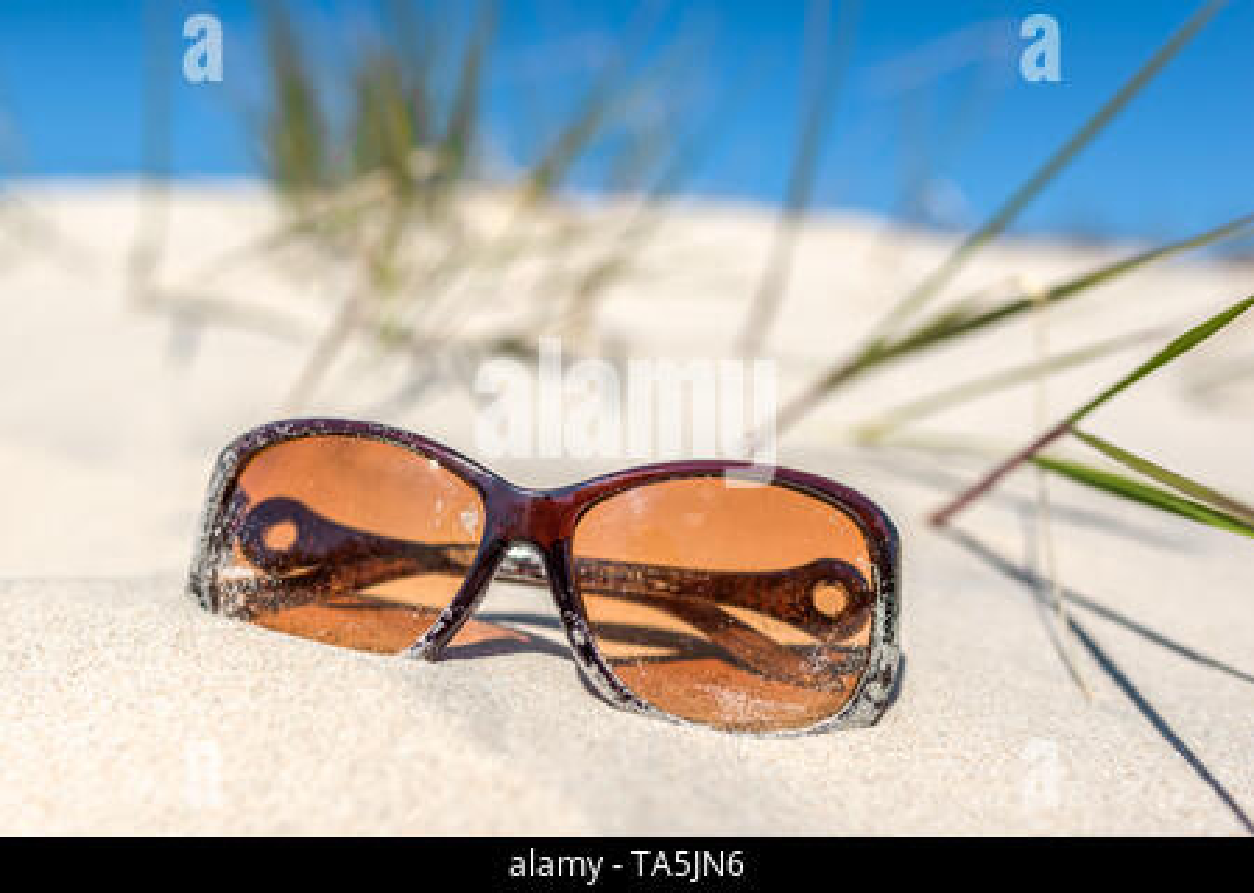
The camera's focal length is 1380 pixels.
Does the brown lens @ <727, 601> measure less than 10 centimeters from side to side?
Yes.
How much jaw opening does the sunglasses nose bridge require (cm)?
It's about 1.4 centimeters across.
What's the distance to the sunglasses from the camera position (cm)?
Somewhere near 29.4 centimeters.
